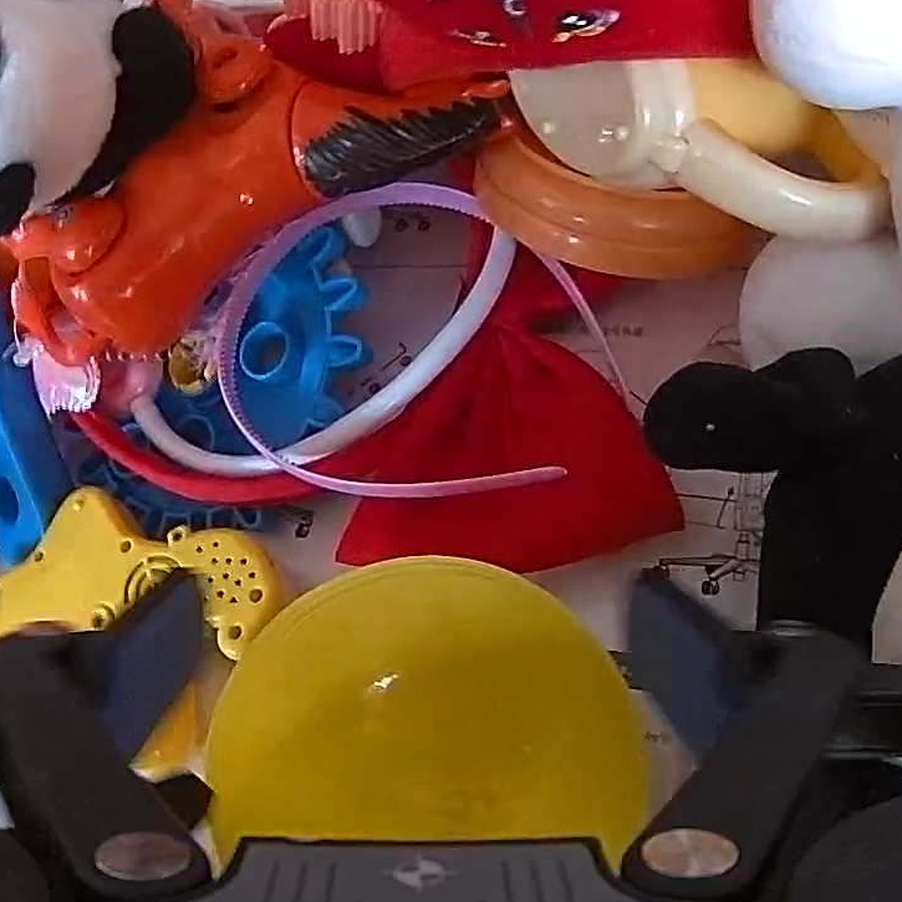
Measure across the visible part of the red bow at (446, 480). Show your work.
True span ≈ 8.5 cm
Endpoints: (339, 544), (609, 383)
Apparent span = √((609 − 339)² + (544 − 383)²) = 314 px
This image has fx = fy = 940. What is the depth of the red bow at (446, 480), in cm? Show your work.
Distance = focal length × true span / apparent span = 940 × 8.5 / 314 = 25.4 cm
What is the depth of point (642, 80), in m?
0.205
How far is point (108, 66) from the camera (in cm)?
23.2
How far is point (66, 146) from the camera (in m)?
0.223
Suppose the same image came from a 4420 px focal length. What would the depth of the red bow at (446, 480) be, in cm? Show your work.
Distance = focal length × true span / apparent span = 4420 × 8.5 / 314 = 119.6 cm
